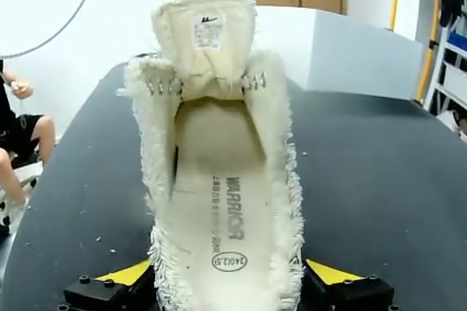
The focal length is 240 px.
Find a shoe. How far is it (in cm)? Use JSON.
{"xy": [211, 101], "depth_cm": 15.3}
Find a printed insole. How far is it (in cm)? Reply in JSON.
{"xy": [221, 215], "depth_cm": 13.0}
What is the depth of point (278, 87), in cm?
11.7
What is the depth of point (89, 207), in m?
0.167
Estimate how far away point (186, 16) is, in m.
0.115
